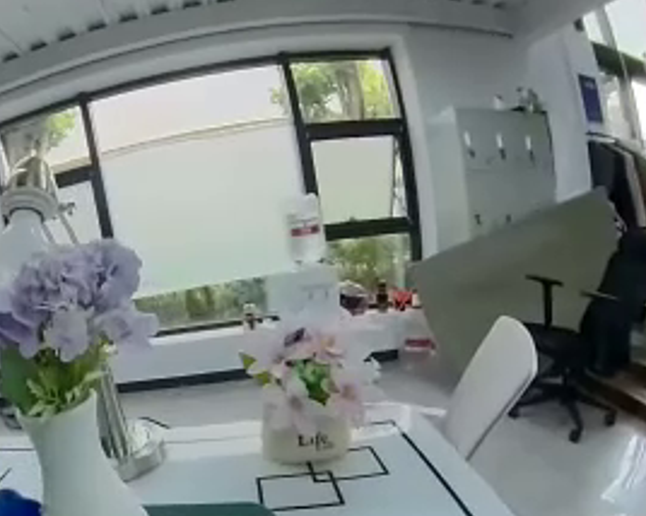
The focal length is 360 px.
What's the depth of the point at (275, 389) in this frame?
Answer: 41 cm
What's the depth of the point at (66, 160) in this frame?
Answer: 263 cm
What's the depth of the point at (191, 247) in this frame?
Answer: 296 cm
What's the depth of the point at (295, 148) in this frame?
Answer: 322 cm
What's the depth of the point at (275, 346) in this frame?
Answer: 44 cm
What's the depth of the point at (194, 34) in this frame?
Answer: 265 cm
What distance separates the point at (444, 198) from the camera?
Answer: 308 cm
